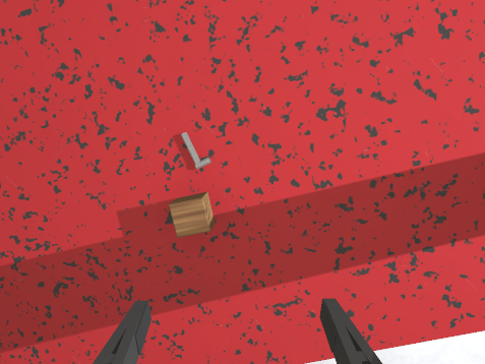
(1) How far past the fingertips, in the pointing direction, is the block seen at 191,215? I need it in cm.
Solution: 15.0 centimetres.
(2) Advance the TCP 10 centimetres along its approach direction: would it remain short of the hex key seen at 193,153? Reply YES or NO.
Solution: YES.
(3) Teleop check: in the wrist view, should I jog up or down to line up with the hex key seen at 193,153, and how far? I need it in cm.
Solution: Up by 0.4 centimetres.
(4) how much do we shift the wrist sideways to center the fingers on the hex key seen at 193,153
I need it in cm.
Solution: Left by 3.7 centimetres.
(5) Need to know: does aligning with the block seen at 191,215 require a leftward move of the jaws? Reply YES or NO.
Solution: YES.
